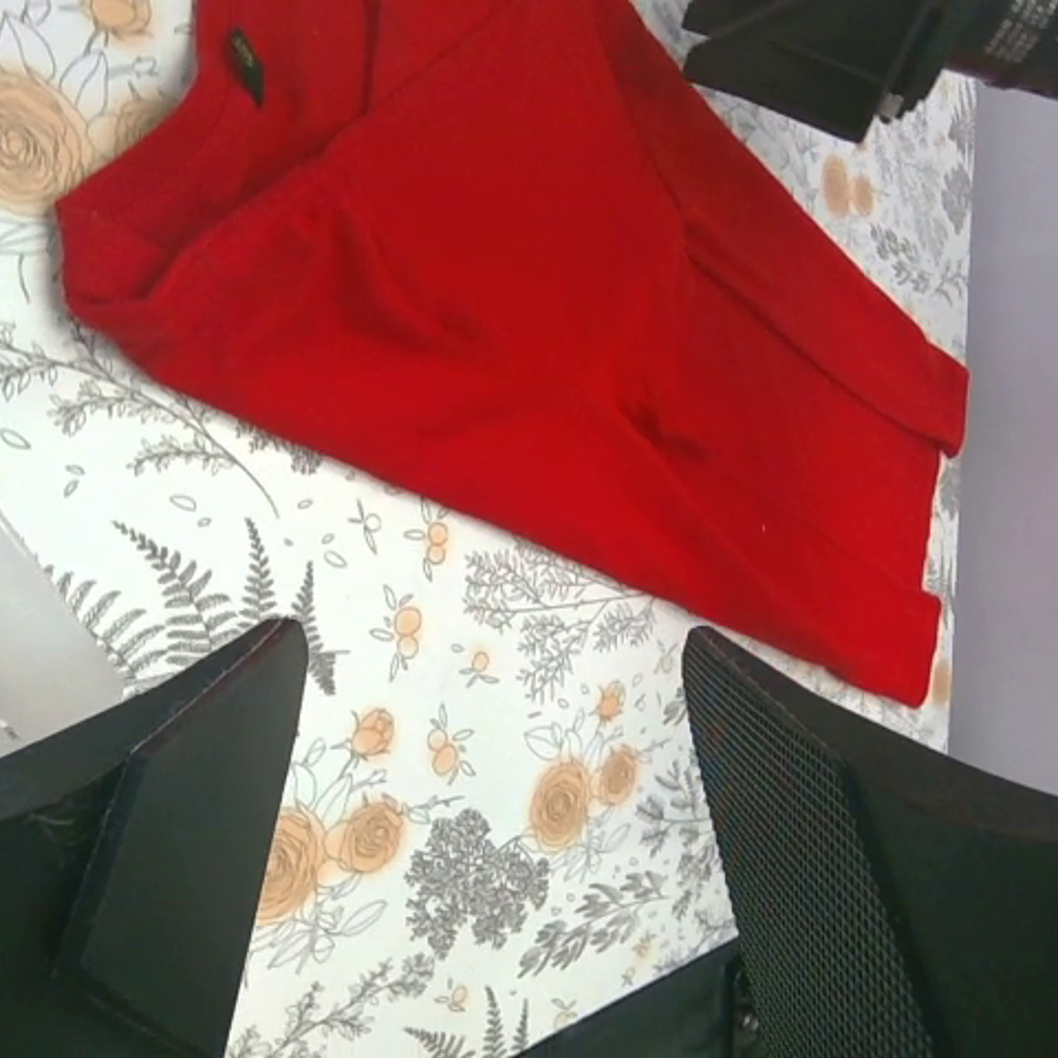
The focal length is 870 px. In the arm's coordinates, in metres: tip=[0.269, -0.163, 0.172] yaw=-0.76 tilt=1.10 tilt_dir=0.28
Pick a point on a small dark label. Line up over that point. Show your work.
Small dark label: at (250, 67)
Going straight down, the gripper lands at: (122, 593)
Gap right in the picture ~ 0.033 m
Gap up in the picture ~ 0.168 m
Picture right, in the arm's axes = (cos(yaw), sin(yaw)) = (cos(-0.76), sin(-0.76)) = (0.725, -0.689)
Picture up, in the arm's axes = (-sin(yaw), cos(yaw)) = (0.689, 0.725)
Move = gap right * picture right + gap up * picture up = 0.033 * (0.725, -0.689) + 0.168 * (0.689, 0.725) = (0.140, 0.099) m
New position = tip + move = (0.269, -0.163) + (0.140, 0.099) = (0.409, -0.064) m
Distance to move = sqrt(0.140**2 + 0.099**2) = 0.171 m
Lined up already (within 0.02 m)? 0.171 >= 0.02, so no
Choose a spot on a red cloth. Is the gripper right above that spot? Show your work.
Red cloth: at (483, 265)
Going straight down, the gripper lands at: (122, 593)
Gap right in the picture ~ 0.136 m
Gap up in the picture ~ 0.127 m
Picture right, in the arm's axes = (cos(yaw), sin(yaw)) = (cos(-0.76), sin(-0.76)) = (0.725, -0.689)
Picture up, in the arm's axes = (-sin(yaw), cos(yaw)) = (0.689, 0.725)
Move = gap right * picture right + gap up * picture up = 0.136 * (0.725, -0.689) + 0.127 * (0.689, 0.725) = (0.186, -0.002) m
New position = tip + move = (0.269, -0.163) + (0.186, -0.002) = (0.455, -0.165) m
Distance to move = sqrt(0.186**2 + (-0.002)**2) = 0.186 m
Lined up (within 0.02 m)? 0.186 >= 0.02, so no
